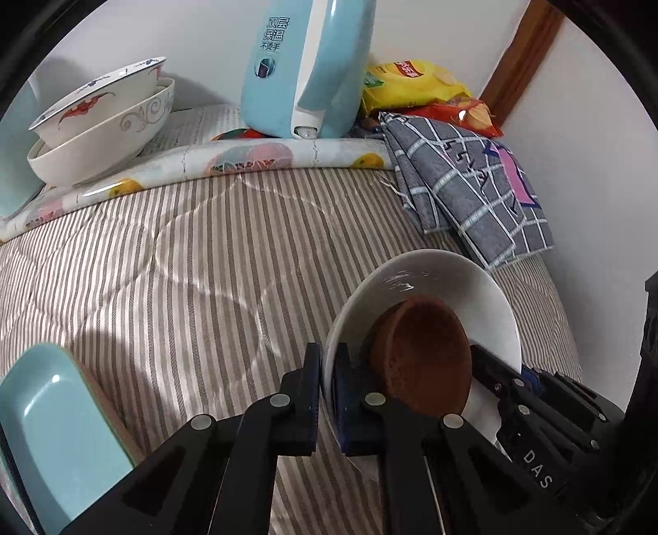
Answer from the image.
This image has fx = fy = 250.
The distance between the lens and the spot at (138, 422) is 10.9 cm.
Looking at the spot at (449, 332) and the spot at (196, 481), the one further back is the spot at (449, 332).
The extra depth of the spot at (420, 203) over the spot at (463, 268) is 9.4 cm.
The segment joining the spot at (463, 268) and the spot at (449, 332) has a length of 3.7 cm.
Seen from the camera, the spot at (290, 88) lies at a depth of 18.6 cm.
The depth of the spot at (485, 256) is 18.6 cm.
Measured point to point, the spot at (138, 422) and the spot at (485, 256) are 29.0 cm apart.
